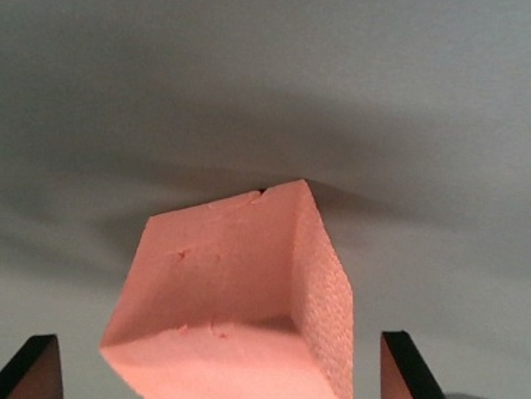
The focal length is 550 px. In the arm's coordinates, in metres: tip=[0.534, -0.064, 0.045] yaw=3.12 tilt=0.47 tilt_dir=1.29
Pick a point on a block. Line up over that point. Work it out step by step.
Block: pixel (233, 335)
Going straight down, the gripper lands at: (222, 343)
Gap right in the picture ≈ 0.006 m
Gap up in the picture ≈ 0.018 m
Picture right, in the arm's axes = (cos(yaw), sin(yaw)) = (cos(3.12), sin(3.12)) = (-1.000, 0.022)
Picture up, in the arm's axes = (-sin(yaw), cos(yaw)) = (-0.022, -1.000)
Move = gap right × picture right + gap up × picture up = 0.006 × (-1.000, 0.022) + 0.018 × (-0.022, -1.000) = (-0.006, -0.018) m
New position = tip + move = (0.534, -0.064) + (-0.006, -0.018) = (0.528, -0.082) m
Distance to move = √((-0.006)² + (-0.018)²) = 0.019 m
Lined up already (within 0.02 m)? 0.019 < 0.02, so yes
